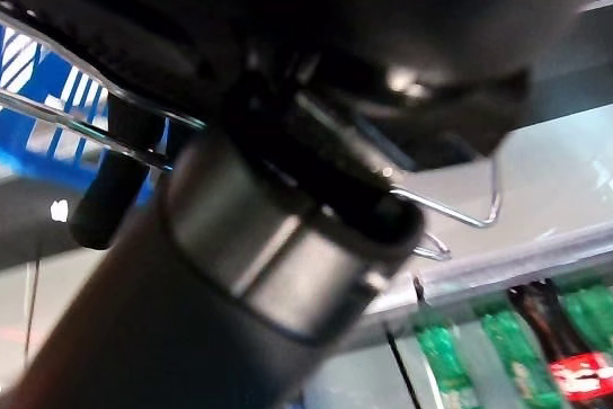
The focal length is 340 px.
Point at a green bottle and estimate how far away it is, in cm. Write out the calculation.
Position in the image: (459, 396)
Edge pixels: (444, 405), (474, 392)
Size in the image = sqrt((474 - 444)^2 + (405 - 392)^2) = 33 px
Physical size: about 5.5 cm
Distance = focal length * physical size / size in the image = 340 * 5.5 / 33 = 56.7 cm
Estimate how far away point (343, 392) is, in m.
0.658
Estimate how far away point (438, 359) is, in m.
0.613
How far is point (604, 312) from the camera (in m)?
0.565
